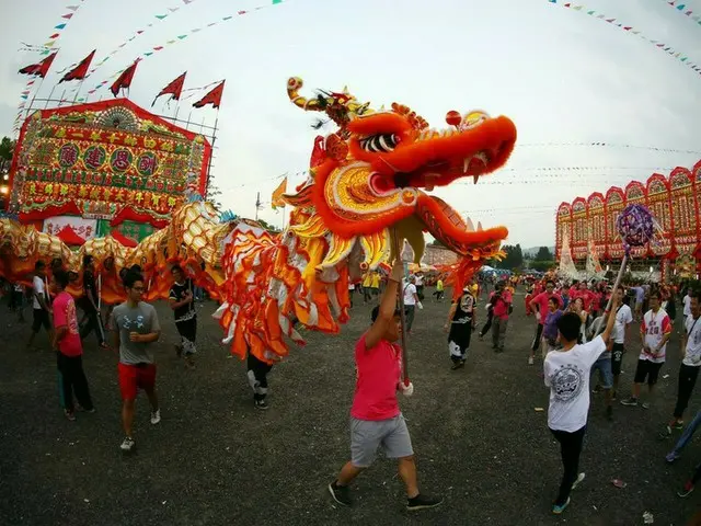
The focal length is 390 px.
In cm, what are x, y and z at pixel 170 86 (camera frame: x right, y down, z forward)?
(-735, -722, 1609)

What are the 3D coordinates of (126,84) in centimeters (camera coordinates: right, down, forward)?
(-843, -670, 1484)

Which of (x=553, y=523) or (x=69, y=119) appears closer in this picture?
(x=553, y=523)

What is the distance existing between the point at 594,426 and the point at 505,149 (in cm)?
372

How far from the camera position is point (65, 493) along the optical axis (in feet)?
9.55

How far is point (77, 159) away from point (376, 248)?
18690mm

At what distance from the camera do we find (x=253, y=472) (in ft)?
10.8

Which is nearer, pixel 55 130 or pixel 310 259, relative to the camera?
pixel 310 259

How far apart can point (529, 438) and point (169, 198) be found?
1733 cm

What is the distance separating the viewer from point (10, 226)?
6.46m

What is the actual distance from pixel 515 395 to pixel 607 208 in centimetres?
2550

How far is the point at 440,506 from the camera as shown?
2.91 m

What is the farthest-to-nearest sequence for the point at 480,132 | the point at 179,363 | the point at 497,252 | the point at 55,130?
1. the point at 55,130
2. the point at 179,363
3. the point at 497,252
4. the point at 480,132

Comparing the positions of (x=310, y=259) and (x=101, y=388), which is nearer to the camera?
(x=310, y=259)

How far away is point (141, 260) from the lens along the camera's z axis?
22.9 ft

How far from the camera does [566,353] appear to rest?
2773 mm

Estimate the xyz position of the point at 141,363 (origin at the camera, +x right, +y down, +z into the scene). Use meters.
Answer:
(-1.89, 0.91, 3.57)

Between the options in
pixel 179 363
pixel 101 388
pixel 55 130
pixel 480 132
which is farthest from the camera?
pixel 55 130

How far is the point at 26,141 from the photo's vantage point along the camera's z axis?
643 inches

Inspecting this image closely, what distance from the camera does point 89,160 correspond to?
54.7 ft

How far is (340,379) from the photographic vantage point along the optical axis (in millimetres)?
5773

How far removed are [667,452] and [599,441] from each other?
0.57 meters

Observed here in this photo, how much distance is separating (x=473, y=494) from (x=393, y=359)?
1384 mm
